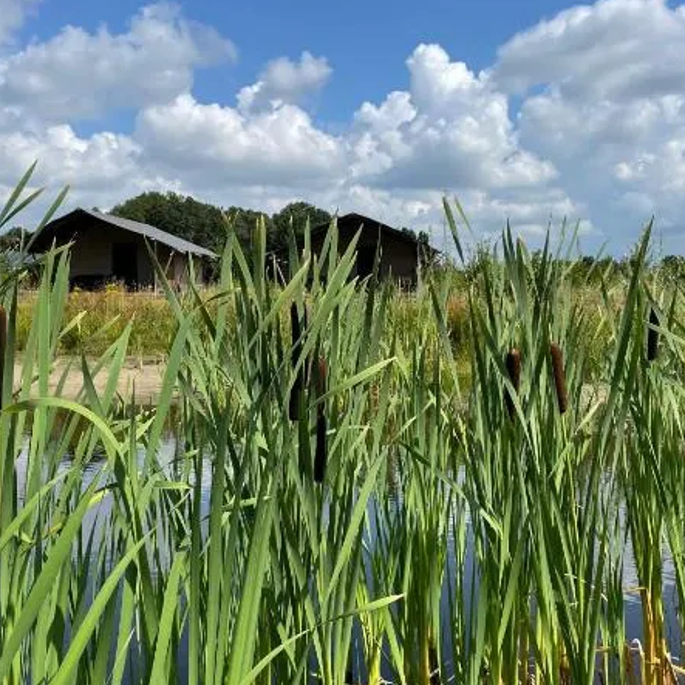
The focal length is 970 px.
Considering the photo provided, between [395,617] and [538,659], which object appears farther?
[395,617]

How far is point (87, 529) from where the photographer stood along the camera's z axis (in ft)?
9.58

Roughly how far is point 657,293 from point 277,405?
4.04 feet

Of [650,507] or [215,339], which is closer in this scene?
[215,339]

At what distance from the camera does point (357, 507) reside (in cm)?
113

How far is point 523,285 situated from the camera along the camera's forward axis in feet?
4.26

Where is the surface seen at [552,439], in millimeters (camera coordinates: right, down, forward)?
(273, 126, 1268)

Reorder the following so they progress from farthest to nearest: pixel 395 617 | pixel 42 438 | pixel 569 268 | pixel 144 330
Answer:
pixel 144 330, pixel 395 617, pixel 569 268, pixel 42 438

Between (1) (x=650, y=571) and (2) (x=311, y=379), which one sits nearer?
(2) (x=311, y=379)

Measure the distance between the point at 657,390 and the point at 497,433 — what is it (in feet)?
1.36

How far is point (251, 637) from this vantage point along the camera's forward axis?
907 millimetres

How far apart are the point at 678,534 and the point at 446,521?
39 cm

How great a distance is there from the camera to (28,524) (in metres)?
1.03

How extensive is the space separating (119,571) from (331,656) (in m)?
0.50

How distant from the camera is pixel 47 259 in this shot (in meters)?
1.07

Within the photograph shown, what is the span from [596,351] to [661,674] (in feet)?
2.32

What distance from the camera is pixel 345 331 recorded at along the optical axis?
166cm

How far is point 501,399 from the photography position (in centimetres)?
132

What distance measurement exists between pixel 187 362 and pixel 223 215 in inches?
12.2

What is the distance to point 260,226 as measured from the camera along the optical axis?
1.05 metres

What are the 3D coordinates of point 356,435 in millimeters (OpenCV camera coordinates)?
(22, 146, 1536)

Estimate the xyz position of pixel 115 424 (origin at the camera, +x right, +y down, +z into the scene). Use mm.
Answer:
(-282, 102, 1202)

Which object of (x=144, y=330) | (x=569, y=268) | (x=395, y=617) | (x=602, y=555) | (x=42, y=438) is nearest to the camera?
(x=42, y=438)
